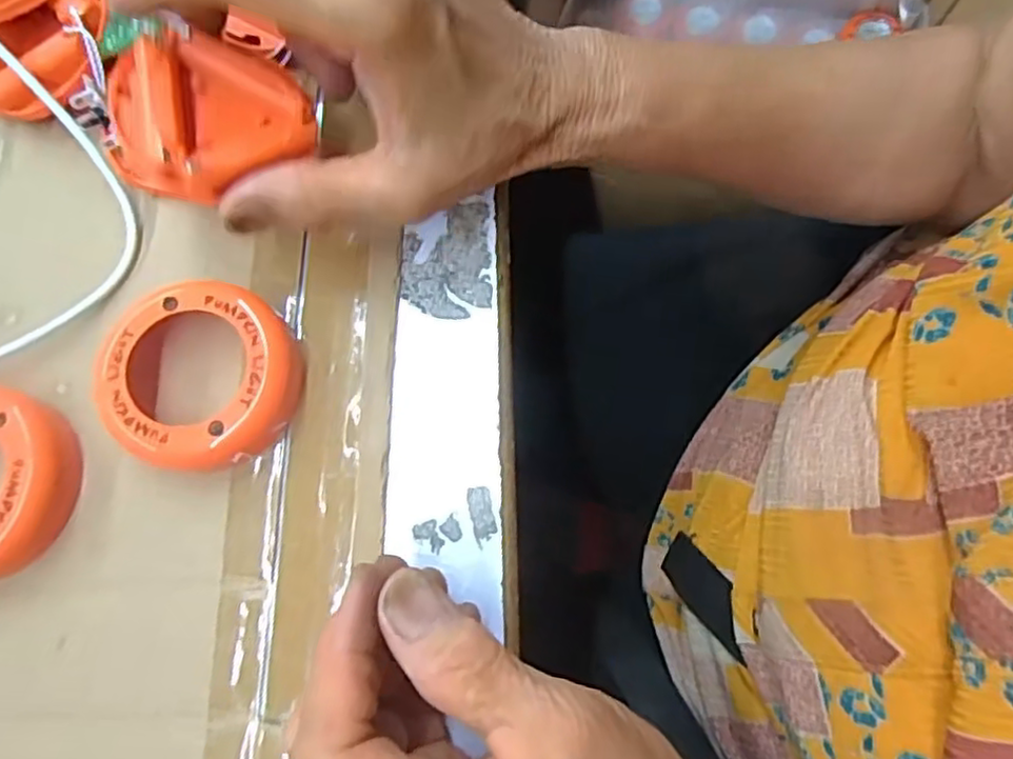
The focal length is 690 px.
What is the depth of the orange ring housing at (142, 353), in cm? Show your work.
Edge pixels: (94, 376), (304, 376)
Actual span ≈ 7.6 cm
Span in the image = 304 - 94 = 210 px
Depth = focal length · actual span / span in the image = 690 · 7.6 / 210 = 25.0 cm
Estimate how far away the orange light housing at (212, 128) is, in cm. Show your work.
Edge pixels: (108, 116), (316, 117)
Actual span ≈ 7.3 cm
Span in the image = √((316 - 108)² + (117 - 116)²) = 208 px
Depth = focal length · actual span / span in the image = 690 · 7.3 / 208 = 24.2 cm
